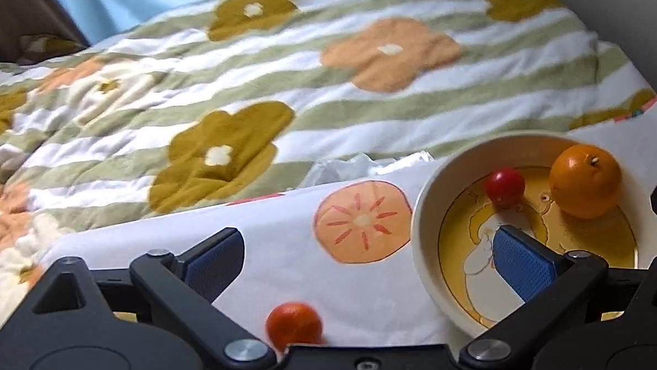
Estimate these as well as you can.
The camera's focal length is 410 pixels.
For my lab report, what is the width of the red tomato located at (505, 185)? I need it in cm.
3.2 cm
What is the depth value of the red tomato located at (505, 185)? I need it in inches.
12.2 in
